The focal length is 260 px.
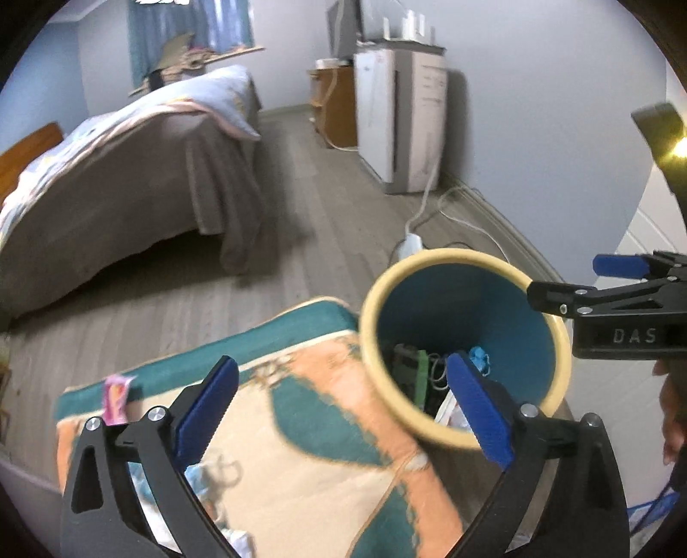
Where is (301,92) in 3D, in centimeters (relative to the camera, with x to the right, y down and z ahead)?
(-47.7, -211.9, 236.0)

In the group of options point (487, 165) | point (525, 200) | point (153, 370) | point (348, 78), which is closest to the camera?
point (153, 370)

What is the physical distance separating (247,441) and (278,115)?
3020 mm

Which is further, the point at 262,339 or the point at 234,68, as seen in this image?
the point at 234,68

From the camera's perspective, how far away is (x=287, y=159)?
1317 mm

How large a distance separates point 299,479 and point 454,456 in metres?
0.326

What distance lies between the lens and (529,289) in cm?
13.2

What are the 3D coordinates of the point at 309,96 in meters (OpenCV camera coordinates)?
(-0.389, -2.091, 2.411)

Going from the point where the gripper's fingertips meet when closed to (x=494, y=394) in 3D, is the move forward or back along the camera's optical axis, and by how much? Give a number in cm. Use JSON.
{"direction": "back", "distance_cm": 5.6}

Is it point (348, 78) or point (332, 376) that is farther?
point (348, 78)

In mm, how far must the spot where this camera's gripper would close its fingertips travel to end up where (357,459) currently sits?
137

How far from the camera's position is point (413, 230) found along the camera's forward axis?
805mm

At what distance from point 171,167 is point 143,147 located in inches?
4.35

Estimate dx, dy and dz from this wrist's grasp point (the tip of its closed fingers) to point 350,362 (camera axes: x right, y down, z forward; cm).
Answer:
(0.6, 4.7, 13.4)

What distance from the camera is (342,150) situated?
1.348 metres

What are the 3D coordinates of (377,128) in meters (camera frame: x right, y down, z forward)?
(0.124, -0.581, 0.867)

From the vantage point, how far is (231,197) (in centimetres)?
60.5

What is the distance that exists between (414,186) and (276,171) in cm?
68.7

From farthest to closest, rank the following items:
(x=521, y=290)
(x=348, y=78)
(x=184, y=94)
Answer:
(x=348, y=78) > (x=184, y=94) > (x=521, y=290)

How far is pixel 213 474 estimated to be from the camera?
0.187 metres

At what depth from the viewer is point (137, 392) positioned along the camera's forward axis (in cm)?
23.1

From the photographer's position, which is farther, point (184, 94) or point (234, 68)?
point (234, 68)

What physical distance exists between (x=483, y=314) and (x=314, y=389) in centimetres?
28.0

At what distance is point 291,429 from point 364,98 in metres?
1.111

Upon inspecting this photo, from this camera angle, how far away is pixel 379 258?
2.375 ft

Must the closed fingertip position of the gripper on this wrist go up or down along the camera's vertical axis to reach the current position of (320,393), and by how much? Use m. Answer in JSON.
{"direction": "down", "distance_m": 0.073}

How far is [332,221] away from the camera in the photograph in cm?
86.0
